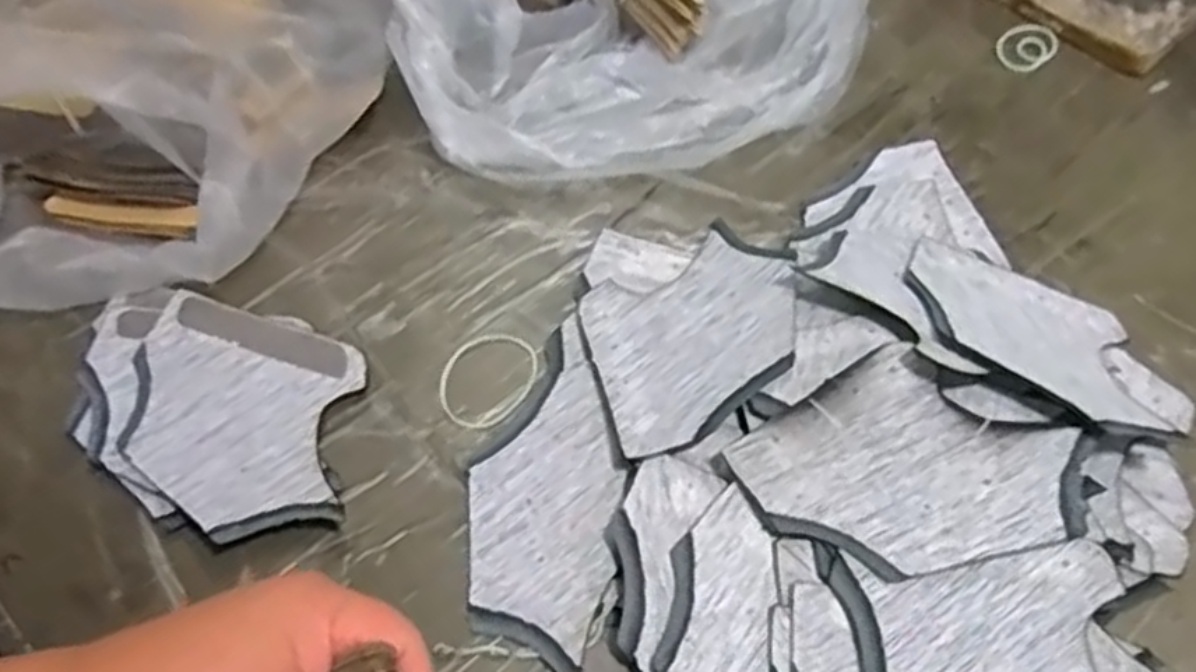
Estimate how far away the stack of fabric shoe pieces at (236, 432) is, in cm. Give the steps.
Edge pixels: (82, 385), (366, 385)
True span ≈ 13.2 cm
Apparent span = 366 − 82 = 284 px
Focal length ≈ 940 px
Depth = focal length × true span ÷ apparent span = 940 × 13.2 ÷ 284 = 43.7 cm
